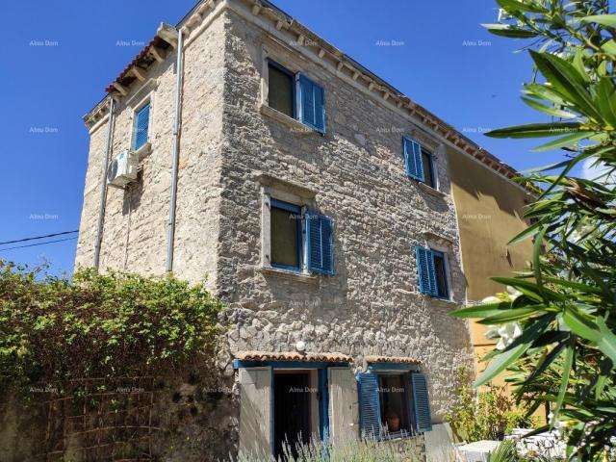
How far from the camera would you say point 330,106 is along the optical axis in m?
9.57

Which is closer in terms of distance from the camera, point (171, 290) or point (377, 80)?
point (171, 290)

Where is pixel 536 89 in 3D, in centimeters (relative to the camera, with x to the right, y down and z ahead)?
(115, -71, 229)

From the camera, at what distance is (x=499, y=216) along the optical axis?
46.1ft

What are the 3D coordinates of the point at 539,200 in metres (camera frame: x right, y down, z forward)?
(1.36, -0.18, 2.66)

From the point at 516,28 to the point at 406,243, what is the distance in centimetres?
734

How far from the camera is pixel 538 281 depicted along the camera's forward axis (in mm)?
1773

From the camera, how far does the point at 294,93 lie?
894cm

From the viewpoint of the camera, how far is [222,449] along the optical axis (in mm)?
5938

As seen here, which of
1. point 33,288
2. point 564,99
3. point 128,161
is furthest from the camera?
point 128,161

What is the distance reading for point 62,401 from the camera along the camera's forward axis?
16.9ft

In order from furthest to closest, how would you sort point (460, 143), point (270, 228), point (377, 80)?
point (460, 143) > point (377, 80) > point (270, 228)

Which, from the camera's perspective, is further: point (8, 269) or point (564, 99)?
point (8, 269)

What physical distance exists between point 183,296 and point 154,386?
1.17 meters

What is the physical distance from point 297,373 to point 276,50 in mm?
6035

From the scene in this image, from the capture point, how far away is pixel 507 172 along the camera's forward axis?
1536cm

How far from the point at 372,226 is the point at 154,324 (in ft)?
16.9

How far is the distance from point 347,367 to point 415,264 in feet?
11.3

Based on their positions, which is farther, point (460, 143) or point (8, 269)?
point (460, 143)

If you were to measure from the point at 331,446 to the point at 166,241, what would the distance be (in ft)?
14.1

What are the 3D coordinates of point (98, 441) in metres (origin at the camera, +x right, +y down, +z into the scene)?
(-2.42, 2.44, 5.26)

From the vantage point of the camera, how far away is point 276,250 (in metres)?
7.50

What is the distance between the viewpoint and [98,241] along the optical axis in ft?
31.9
